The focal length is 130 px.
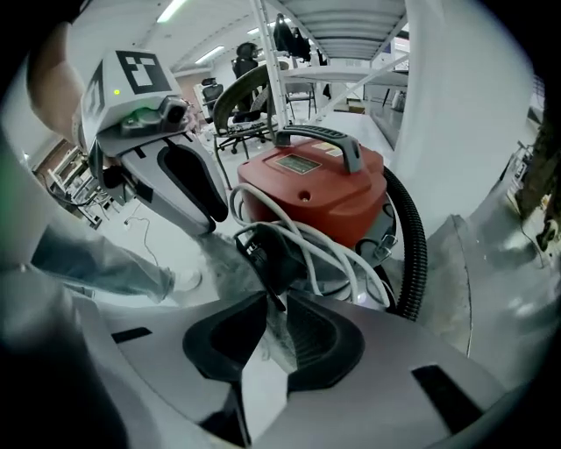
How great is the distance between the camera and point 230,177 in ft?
3.447

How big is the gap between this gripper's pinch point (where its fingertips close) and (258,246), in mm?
52

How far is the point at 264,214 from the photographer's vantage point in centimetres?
15.4

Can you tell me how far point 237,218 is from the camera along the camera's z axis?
0.188m

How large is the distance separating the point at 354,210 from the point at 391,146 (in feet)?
3.257

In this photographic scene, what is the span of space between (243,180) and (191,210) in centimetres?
8.1

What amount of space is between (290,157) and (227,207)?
4.76 inches

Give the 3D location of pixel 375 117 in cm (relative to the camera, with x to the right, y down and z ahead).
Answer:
(105.2, -116.1, 103.0)

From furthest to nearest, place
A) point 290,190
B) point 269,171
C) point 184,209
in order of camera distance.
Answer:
1. point 269,171
2. point 290,190
3. point 184,209

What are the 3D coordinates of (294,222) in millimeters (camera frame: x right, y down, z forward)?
(15, -1, 127)

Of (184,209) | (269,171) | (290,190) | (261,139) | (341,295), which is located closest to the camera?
(184,209)

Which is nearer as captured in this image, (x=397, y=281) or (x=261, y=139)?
(x=397, y=281)

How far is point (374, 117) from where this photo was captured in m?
1.057

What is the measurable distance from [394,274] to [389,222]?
39.4 cm

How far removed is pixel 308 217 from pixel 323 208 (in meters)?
0.018

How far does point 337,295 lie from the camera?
359 millimetres

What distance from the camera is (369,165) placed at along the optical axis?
0.571ft

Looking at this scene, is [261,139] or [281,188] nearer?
[281,188]

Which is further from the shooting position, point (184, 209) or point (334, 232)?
point (334, 232)

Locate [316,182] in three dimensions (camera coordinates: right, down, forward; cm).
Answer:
(3.9, -4.4, 13.8)

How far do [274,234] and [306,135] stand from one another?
0.136 meters

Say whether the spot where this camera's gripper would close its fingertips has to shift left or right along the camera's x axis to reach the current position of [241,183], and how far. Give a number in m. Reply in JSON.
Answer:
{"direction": "left", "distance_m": 0.041}

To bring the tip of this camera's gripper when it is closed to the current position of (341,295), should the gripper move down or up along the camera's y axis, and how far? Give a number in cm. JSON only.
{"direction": "down", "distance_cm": 17.3}

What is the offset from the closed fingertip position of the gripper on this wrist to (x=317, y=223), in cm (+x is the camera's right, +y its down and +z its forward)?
(4.5, -5.3, 2.3)

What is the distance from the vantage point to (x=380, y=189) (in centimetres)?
15.7

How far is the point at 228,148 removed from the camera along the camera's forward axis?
1548 mm

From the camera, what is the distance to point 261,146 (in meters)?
1.404
